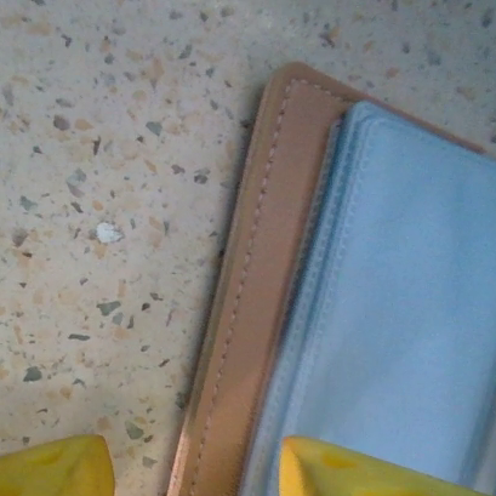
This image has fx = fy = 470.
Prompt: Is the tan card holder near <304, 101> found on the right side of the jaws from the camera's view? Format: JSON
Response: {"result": true}

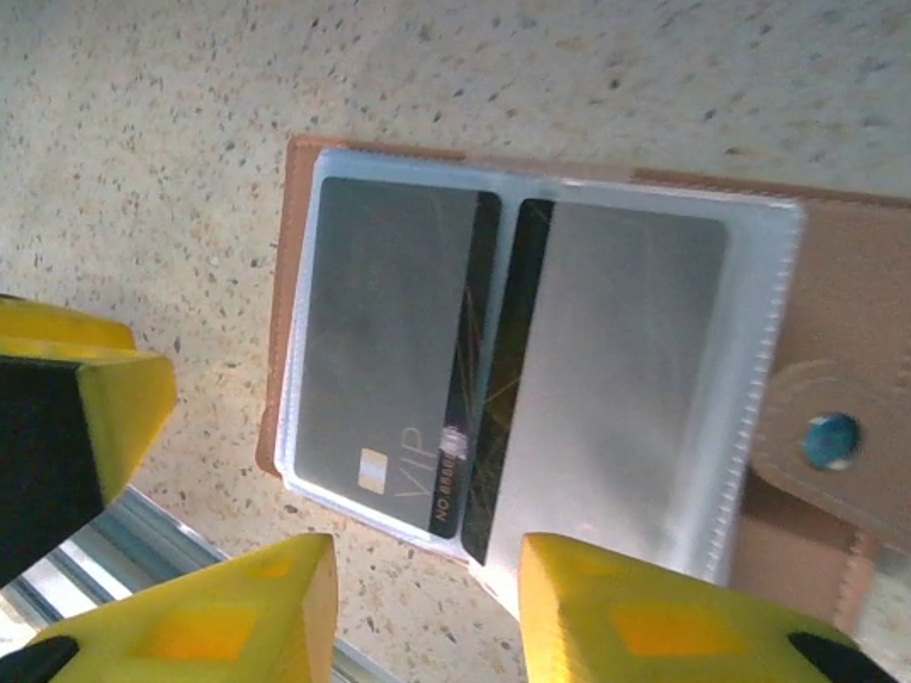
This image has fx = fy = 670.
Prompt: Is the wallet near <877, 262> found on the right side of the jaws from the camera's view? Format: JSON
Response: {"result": true}

